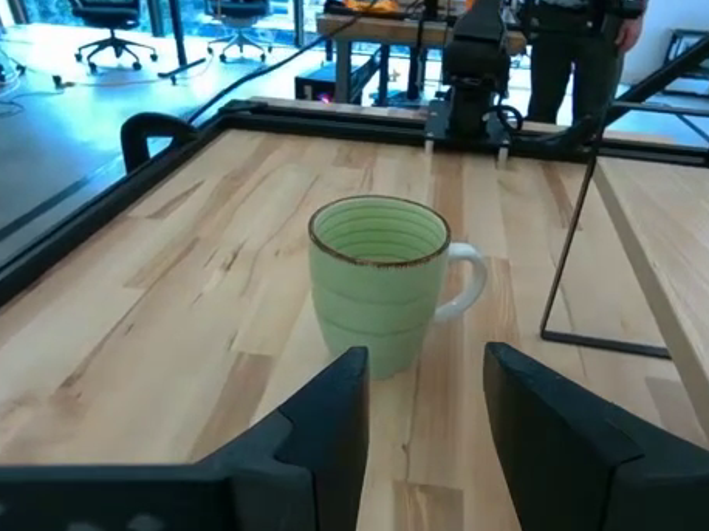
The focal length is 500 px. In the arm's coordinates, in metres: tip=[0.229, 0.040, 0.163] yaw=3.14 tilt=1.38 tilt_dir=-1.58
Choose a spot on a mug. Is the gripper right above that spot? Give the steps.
Mug: at (380, 285)
Going straight down, the gripper lands: below the image
Error right in the image ≈ -0.005 m
Error up in the image ≈ 0.158 m
Image right, in the arm's axes = (cos(yaw), sin(yaw)) = (cos(3.14), sin(3.14)) = (-1.000, 0.002)
Image up, in the arm's axes = (-sin(yaw), cos(yaw)) = (-0.002, -1.000)
Move = error right × image right + error up × image up = -0.005 × (-1.000, 0.002) + 0.158 × (-0.002, -1.000) = (0.005, -0.158) m
Target = tip + move = (0.229, 0.040) + (0.005, -0.158) = (0.234, -0.118) m
Distance to move = √(0.005² + (-0.158)²) = 0.158 m
Lined up (within 0.02 m)? 0.158 ≥ 0.02, so no
